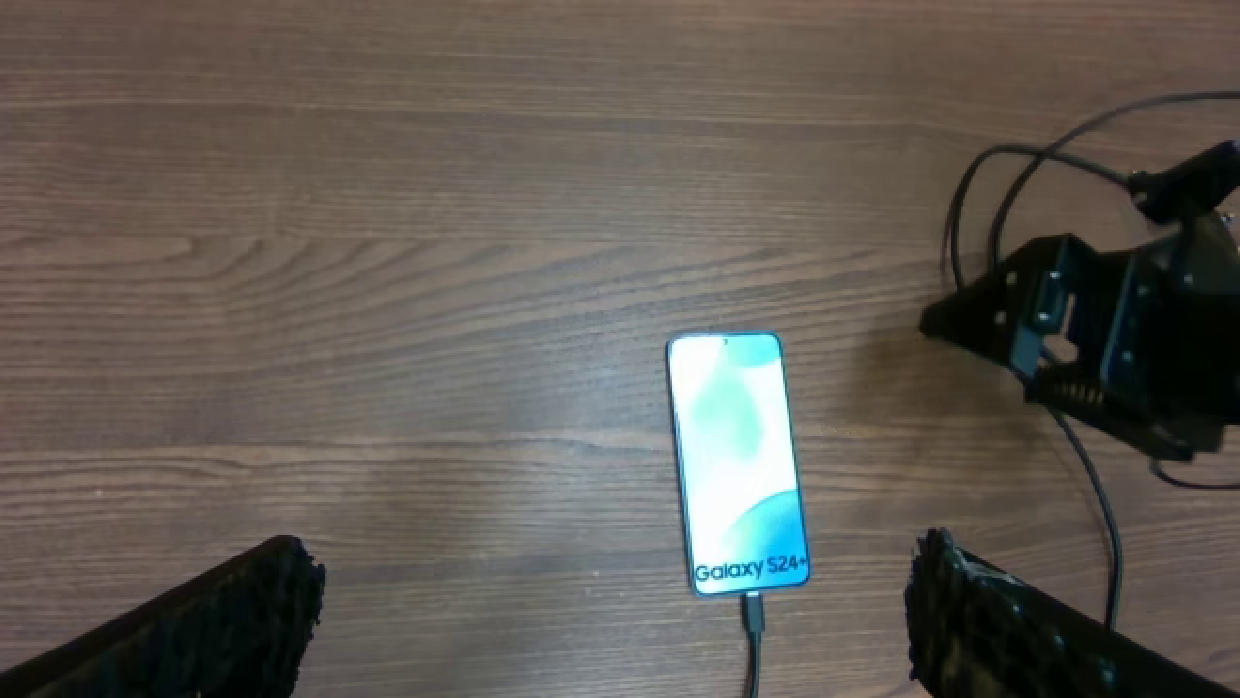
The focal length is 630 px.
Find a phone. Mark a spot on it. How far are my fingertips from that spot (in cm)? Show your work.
Where the fingertips would meet: at (615, 573), depth ≈ 9.5 cm
Phone: at (746, 543), depth ≈ 38.0 cm
Forward = object depth − fingertip depth = 38.0 − 9.5 = 28.5 cm
Right of the fingertips ≈ 7.6 cm
Down from the fingertips ≈ 8.3 cm
Straight-line distance = √(forward² + right² + down²) = √(28.5² + 7.6² + 8.3²) = 30.6 cm
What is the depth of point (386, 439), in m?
0.365
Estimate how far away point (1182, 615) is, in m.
0.429
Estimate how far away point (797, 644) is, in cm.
38.1
